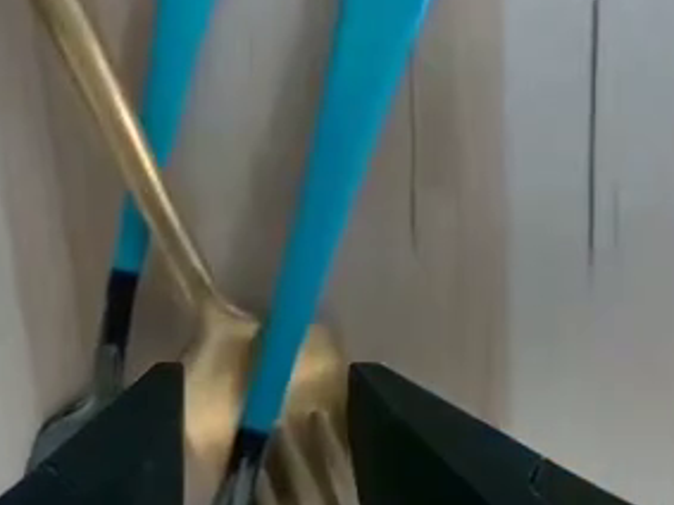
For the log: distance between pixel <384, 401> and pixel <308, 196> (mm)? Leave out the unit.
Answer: 30
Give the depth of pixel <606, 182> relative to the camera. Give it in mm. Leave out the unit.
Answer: 112
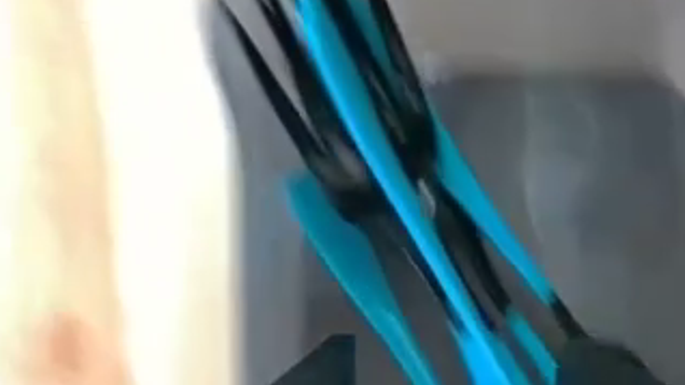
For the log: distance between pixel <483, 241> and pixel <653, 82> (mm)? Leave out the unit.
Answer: 83
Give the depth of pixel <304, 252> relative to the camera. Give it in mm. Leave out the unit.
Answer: 207
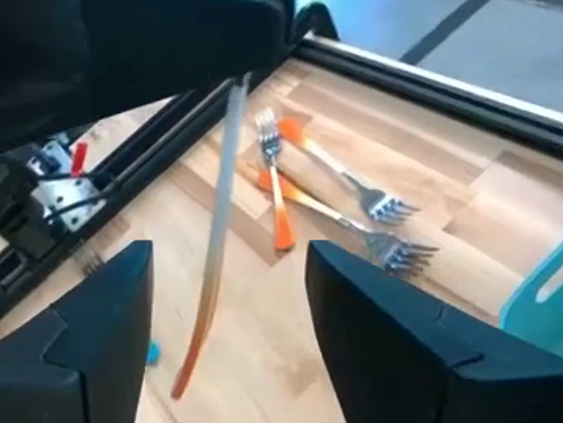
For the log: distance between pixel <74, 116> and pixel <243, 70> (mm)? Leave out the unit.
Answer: 34
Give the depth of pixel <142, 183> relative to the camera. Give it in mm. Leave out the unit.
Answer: 579
